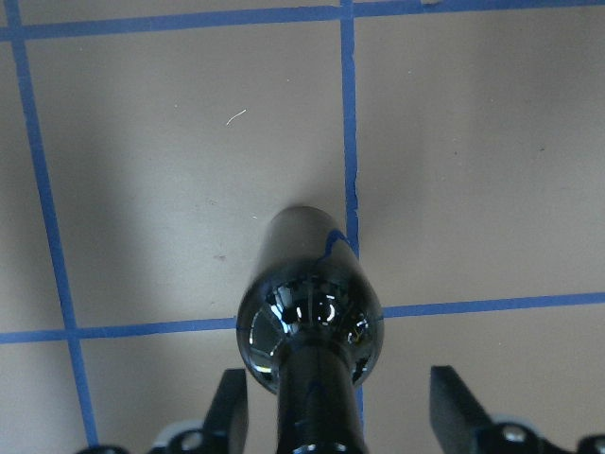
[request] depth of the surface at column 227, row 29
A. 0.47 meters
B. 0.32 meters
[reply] B.
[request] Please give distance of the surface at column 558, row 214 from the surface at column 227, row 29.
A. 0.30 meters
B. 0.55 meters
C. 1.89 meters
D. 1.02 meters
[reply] A.
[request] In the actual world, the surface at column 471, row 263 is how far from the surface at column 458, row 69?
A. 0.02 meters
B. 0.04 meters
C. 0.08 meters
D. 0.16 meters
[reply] D.
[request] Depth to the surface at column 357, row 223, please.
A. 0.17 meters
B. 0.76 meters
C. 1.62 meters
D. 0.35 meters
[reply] D.
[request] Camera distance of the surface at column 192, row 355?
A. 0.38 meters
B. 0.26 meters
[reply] A.
